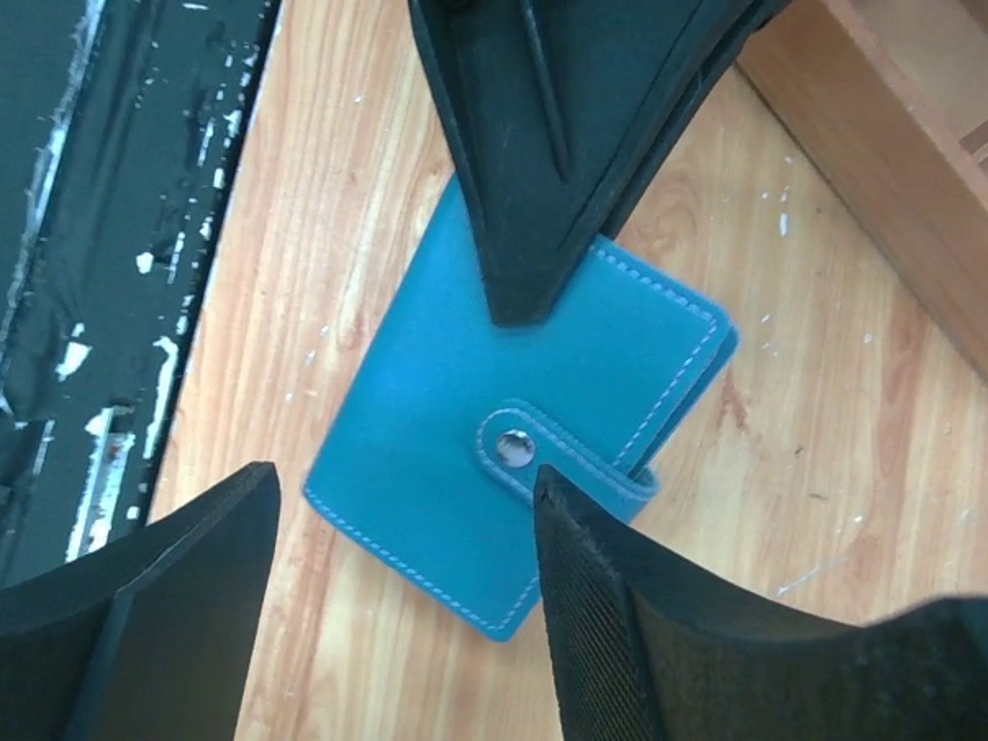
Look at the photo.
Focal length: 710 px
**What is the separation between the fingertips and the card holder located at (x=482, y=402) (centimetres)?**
About 3.8 cm from the card holder located at (x=482, y=402).

